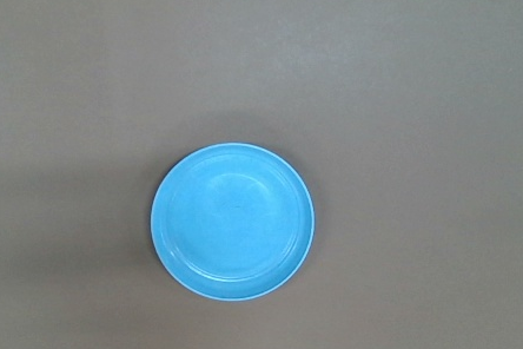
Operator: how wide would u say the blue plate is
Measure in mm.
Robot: ~198 millimeters
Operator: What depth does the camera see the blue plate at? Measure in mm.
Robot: ~569 millimeters
